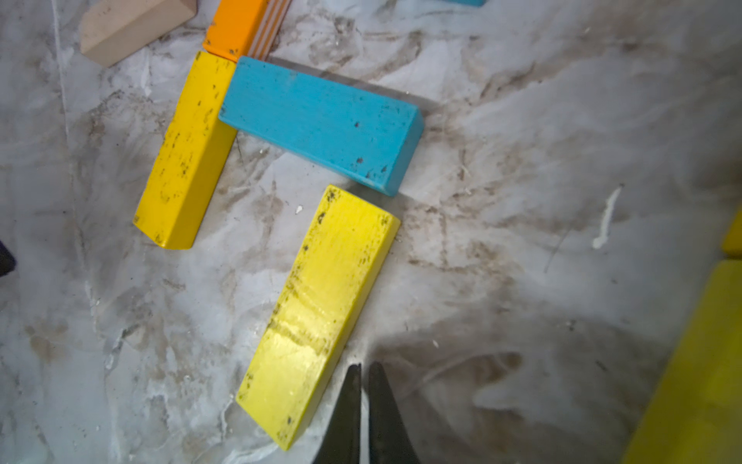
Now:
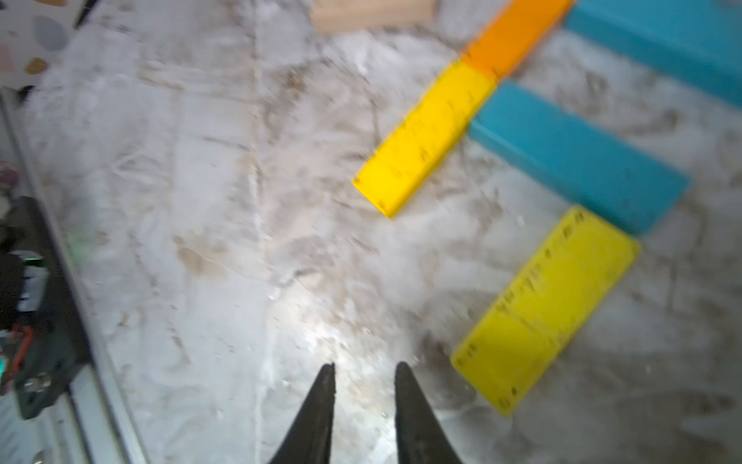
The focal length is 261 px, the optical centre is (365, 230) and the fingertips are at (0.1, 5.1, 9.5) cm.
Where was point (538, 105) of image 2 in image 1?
[271, 75]
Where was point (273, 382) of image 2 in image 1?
[120, 458]
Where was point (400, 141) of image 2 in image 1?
[164, 161]
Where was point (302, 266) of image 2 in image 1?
[127, 324]
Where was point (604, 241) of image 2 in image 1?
[353, 216]
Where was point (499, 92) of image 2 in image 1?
[236, 75]
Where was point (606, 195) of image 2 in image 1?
[342, 159]
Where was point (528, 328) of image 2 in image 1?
[295, 341]
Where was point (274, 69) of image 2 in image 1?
[78, 119]
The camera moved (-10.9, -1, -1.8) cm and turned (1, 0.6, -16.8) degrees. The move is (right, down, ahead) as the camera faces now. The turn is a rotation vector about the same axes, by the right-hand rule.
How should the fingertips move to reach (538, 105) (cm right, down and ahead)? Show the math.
Same point in image 1: (271, 75)
Lens distortion: small
With the camera's turn undone = (271, 75) rotated by (-1, -0.6, 16.8) degrees = (317, 60)
Disparity in x = 317 - 538 = -221 px
Pixels from centre = 317 - 365 = -48 px
Depth = (focal length · move right - pixels from centre · move ahead) / disparity = (261 · (-10.9) - (-48) · (-1.8)) / (-221) = (-2844.9 - 86.4) / (-221) = -2931.3 / (-221) = 13.3 cm
Right of the camera ≈ 8.9 cm
Down from the camera ≈ -5.9 cm
Offset = (right, down, depth) - fingertips = (8.9, -5.9, 13.3) - (0.1, 5.1, 9.5) = (8.8, -11.0, 3.8) cm
Between the fingers? no
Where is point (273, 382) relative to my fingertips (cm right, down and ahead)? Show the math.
Same point in image 1: (120, 458)
Lens distortion: small
With the camera's turn undone = (120, 458) rotated by (-1, -0.6, 16.8) degrees = (54, 385)
Disparity in x = 54 - 273 = -219 px
Pixels from centre = 54 - 365 = -311 px
Depth = (focal length · move right - pixels from centre · move ahead) / disparity = (261 · (-10.9) - (-311) · (-1.8)) / (-219) = (-2844.9 - 559.8) / (-219) = -3404.7 / (-219) = 15.5 cm
Right of the camera ≈ -5.5 cm
Down from the camera ≈ 8.4 cm
Offset = (right, down, depth) - fingertips = (-5.5, 8.4, 15.5) - (0.1, 5.1, 9.5) = (-5.6, 3.3, 6.0) cm
Between the fingers? no
